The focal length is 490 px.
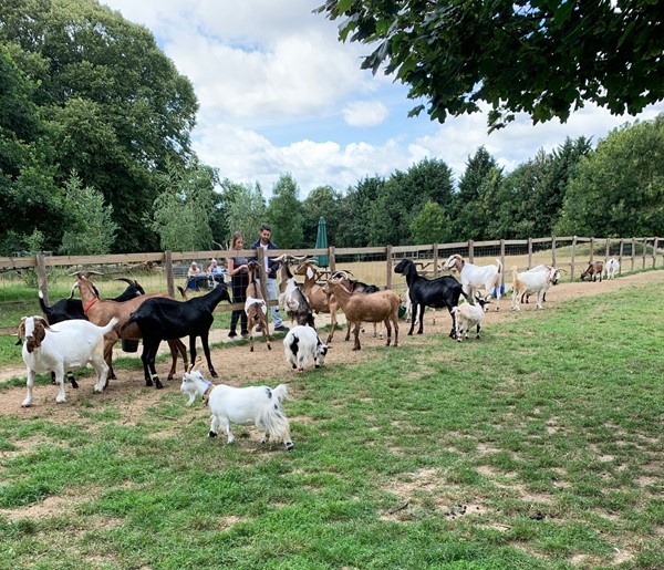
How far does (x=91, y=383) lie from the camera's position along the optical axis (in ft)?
23.3

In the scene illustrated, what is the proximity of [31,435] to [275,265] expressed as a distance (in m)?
6.52

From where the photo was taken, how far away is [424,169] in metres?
57.5

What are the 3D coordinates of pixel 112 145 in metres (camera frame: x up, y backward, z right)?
(8.16, -28.44, -12.86)

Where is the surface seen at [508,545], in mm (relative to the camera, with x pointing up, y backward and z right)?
(-1574, -2939, 1068)

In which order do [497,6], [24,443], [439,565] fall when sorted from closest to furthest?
[439,565], [497,6], [24,443]

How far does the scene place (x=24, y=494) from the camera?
12.0 feet

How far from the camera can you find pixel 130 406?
596cm

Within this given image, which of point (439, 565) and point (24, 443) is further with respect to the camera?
point (24, 443)

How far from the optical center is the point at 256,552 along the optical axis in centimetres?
285

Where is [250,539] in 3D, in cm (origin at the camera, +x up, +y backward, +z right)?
(-158, -301, -50)

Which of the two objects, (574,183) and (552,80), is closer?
(552,80)

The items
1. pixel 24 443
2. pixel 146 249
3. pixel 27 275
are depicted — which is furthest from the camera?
pixel 146 249

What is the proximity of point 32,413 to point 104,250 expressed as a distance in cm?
2158

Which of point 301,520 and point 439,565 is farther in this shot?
point 301,520

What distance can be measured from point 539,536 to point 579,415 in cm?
274

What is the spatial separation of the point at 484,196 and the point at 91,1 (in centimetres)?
3998

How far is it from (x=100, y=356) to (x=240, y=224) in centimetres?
3263

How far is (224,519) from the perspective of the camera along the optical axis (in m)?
3.28

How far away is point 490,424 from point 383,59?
373 centimetres

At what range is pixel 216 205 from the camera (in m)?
42.5

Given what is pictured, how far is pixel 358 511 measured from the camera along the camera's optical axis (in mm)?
3309

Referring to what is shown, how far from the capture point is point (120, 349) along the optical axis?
30.9 ft
